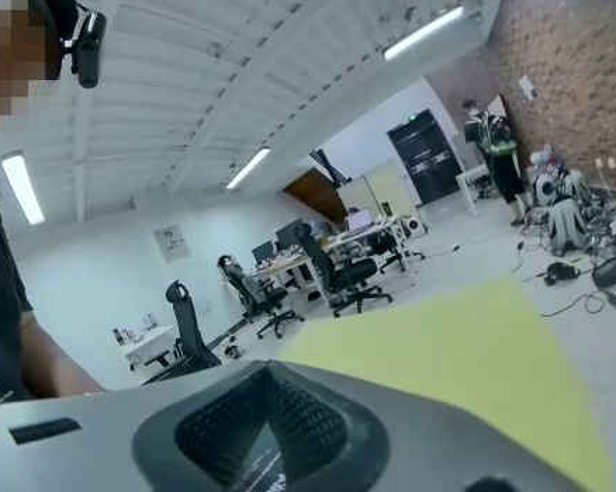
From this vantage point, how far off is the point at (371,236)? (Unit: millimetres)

3099

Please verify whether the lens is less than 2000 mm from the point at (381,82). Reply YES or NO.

NO

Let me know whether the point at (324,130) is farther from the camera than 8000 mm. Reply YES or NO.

NO

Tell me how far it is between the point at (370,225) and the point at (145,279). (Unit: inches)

127.6

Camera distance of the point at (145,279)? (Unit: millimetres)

2578

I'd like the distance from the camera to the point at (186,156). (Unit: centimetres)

269.5

